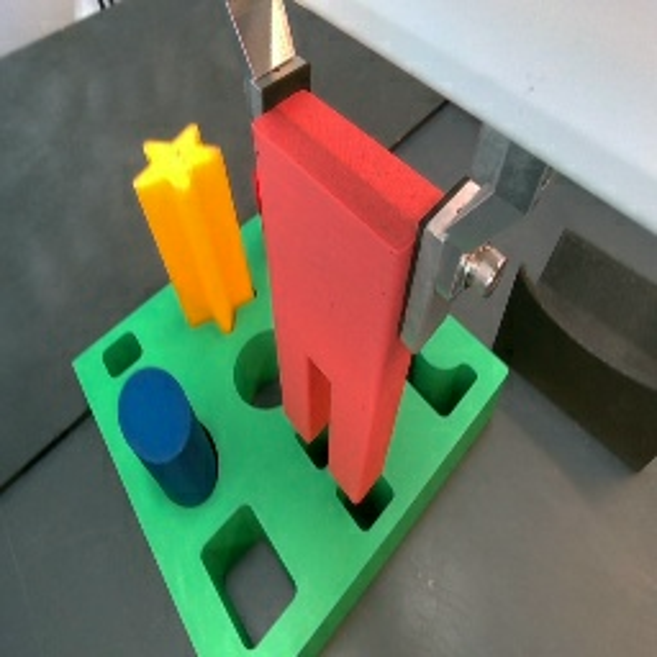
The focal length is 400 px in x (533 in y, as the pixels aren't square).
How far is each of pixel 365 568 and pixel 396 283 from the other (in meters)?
0.159

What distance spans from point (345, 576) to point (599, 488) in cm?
19.5

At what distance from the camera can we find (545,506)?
0.279 metres

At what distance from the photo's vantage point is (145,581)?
0.275 meters

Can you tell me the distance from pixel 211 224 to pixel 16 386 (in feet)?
0.636

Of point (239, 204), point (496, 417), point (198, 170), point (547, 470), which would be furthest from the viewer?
point (239, 204)

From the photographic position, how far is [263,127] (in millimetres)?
133

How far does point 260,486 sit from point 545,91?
0.225 metres

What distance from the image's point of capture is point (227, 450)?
0.262 meters

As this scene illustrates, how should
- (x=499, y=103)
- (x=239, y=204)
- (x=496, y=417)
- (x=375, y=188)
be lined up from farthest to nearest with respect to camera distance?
(x=239, y=204) → (x=496, y=417) → (x=375, y=188) → (x=499, y=103)

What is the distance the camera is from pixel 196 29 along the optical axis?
0.373 metres

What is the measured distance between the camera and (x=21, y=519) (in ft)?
0.991

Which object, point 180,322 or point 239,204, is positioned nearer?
point 180,322

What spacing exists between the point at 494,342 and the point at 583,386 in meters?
0.071

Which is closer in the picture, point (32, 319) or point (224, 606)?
point (224, 606)

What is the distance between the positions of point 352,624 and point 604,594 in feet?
0.524

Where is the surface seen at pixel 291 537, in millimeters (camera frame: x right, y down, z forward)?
(-17, 90, 234)

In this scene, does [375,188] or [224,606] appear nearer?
[375,188]

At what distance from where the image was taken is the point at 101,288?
342 millimetres

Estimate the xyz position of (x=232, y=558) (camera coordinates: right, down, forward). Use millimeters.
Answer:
(-59, 114, 268)

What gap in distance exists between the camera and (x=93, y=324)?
0.340 metres

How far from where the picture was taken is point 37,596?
27.5 cm

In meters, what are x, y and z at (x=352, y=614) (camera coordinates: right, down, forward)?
(0.021, 0.137, 0.257)
